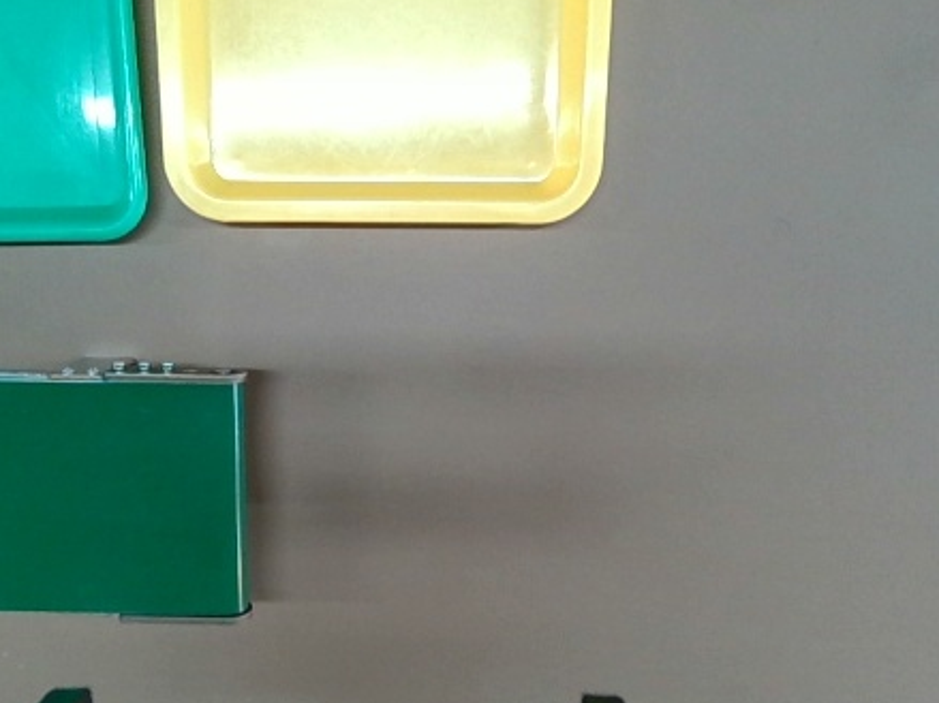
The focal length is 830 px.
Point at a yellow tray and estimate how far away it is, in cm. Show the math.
Position in the image: (381, 58)
Opposite edges: (161, 60), (606, 60)
Apparent span = 606 - 161 = 445 px
True span ≈ 26.5 cm
Depth = focal length * true span / apparent span = 830 * 26.5 / 445 = 49.4 cm
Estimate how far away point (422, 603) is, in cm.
59.1
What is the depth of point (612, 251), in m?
0.535
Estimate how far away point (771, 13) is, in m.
0.503
